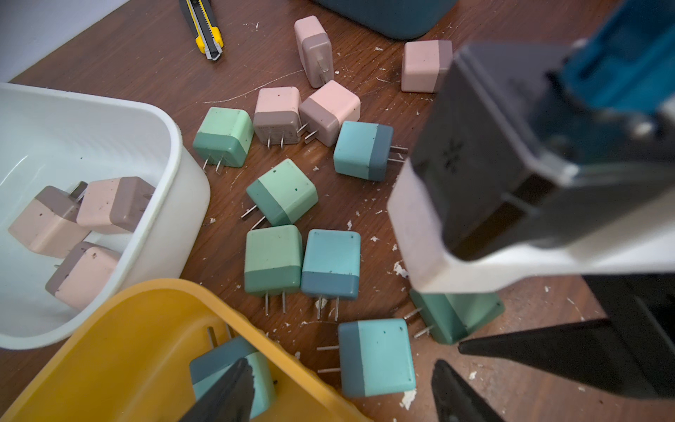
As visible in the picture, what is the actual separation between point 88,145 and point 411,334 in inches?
13.61

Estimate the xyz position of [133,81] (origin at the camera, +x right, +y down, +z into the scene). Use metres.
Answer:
(-0.247, -0.167, 0.285)

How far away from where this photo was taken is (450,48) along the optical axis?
9.12 inches

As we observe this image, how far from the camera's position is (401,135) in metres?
0.23

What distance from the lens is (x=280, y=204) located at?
18.8 centimetres

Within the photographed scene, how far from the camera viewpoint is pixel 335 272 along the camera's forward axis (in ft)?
0.55

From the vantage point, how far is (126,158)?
23.7cm

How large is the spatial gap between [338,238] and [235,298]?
0.10 m

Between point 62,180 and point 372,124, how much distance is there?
312 mm

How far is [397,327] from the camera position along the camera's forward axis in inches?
5.94

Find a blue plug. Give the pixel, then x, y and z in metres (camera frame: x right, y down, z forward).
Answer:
(380, 357), at (0.026, 0.073, 0.145)

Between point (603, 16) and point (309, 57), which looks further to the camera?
point (603, 16)

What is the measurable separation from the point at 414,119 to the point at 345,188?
0.10 m

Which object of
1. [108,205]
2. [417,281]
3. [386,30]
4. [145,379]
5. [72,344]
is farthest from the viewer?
[386,30]

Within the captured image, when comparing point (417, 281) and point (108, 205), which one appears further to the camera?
point (108, 205)

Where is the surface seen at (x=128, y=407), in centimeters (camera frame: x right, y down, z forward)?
(-14.6, 11.5, 16.4)

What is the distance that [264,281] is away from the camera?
0.552 ft

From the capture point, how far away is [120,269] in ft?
0.46
